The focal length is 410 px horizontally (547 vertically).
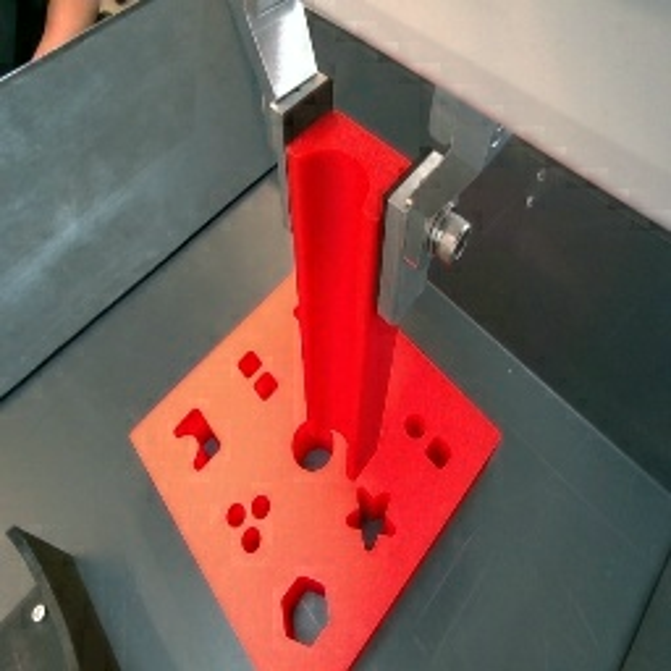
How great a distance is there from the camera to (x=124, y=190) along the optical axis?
1.593ft

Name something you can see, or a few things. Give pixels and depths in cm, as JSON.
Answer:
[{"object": "flat red board", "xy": [289, 515], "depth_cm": 31.9}, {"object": "bar", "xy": [342, 315], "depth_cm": 16.2}]

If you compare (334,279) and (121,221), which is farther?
(121,221)

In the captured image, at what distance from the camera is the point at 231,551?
0.310 metres

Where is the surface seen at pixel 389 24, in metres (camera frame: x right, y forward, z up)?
(0.013, 0.084, 0.048)

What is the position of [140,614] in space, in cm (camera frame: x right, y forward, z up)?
(-15.8, 34.1, -17.6)

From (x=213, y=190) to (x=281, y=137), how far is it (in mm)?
440

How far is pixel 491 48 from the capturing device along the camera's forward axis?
0.069 metres

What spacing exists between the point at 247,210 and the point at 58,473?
30.7 cm

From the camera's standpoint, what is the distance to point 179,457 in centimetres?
34.5

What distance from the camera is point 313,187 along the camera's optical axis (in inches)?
5.10

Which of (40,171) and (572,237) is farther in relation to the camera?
(40,171)

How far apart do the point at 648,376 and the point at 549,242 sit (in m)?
0.111

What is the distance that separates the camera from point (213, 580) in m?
0.302

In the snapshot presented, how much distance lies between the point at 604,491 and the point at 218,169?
0.503 meters

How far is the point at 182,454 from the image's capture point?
346 millimetres

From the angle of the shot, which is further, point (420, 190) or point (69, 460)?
point (69, 460)

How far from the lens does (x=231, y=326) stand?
45.9 centimetres
